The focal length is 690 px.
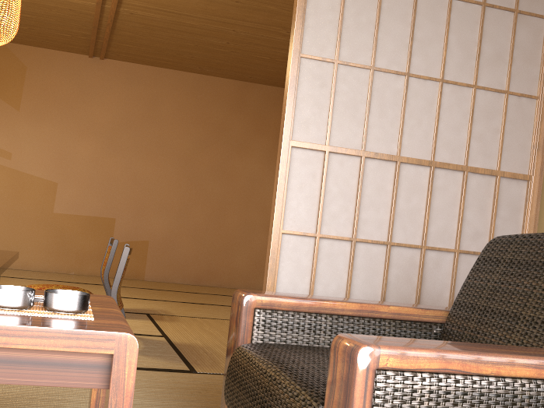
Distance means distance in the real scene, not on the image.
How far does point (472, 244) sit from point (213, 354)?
149 cm

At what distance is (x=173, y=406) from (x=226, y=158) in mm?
5893

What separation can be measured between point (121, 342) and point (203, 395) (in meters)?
1.77

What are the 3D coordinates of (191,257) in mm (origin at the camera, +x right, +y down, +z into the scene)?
(-958, 637, 8186)

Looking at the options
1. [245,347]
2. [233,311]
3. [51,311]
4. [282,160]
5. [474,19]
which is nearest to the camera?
[51,311]

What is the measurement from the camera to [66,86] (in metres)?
7.80

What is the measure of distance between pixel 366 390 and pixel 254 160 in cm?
737

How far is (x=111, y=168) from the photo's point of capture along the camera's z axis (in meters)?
7.93

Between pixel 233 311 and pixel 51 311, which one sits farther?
pixel 233 311

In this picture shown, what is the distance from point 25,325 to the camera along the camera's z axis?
108cm

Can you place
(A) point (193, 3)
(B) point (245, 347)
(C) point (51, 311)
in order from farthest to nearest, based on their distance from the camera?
(A) point (193, 3) → (B) point (245, 347) → (C) point (51, 311)

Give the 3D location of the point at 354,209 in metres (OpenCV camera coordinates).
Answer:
(0.29, 0.02, 2.47)

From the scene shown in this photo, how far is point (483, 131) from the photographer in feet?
12.1

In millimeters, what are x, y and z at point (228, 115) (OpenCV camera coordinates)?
(-526, -1058, 8339)

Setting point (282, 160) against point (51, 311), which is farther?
point (282, 160)

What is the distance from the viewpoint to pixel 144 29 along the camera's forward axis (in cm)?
661

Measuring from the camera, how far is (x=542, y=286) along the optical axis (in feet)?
5.47

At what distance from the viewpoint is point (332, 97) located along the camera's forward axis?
236 cm

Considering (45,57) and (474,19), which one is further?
(45,57)

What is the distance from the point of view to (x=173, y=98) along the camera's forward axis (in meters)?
8.15

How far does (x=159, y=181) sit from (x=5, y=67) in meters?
2.11

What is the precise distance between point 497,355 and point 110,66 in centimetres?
736

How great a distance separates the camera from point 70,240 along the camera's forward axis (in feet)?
25.5
